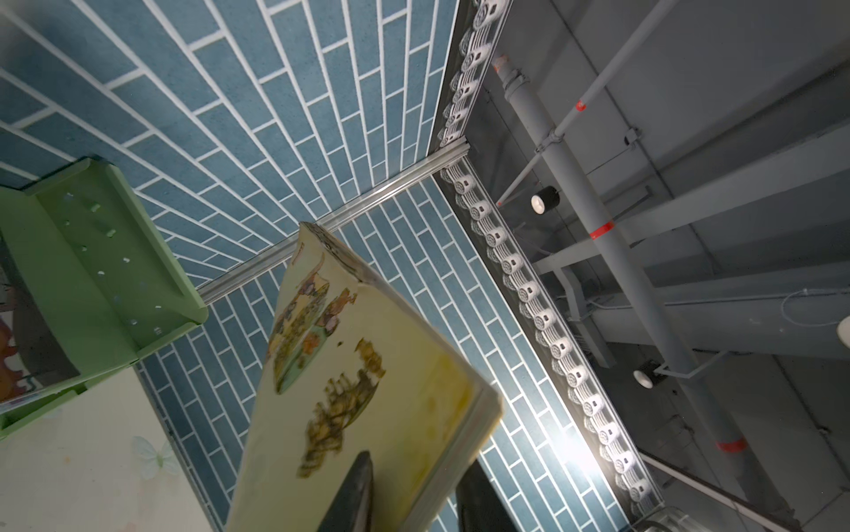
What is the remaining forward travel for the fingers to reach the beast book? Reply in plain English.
1.6 centimetres.
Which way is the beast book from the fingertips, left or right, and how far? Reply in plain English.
Estimate: 1.7 centimetres left.
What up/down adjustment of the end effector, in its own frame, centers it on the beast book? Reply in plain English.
Should be 1.2 centimetres up.
